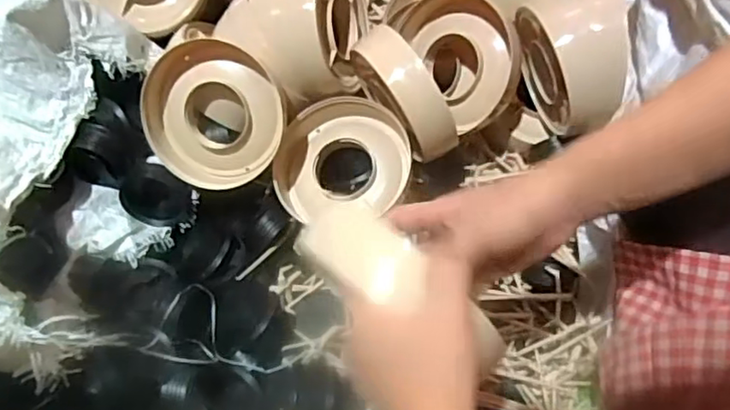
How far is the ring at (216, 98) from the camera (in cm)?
70.2
